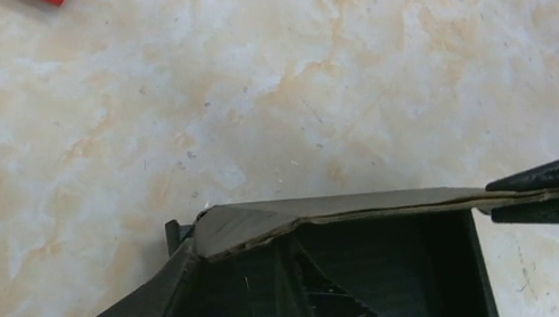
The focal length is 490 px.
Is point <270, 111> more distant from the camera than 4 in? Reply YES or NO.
YES
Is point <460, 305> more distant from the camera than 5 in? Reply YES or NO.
YES
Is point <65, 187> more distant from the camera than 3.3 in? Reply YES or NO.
YES
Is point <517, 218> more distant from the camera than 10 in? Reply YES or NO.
NO
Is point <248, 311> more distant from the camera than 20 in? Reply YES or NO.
NO
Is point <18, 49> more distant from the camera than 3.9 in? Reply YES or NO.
YES
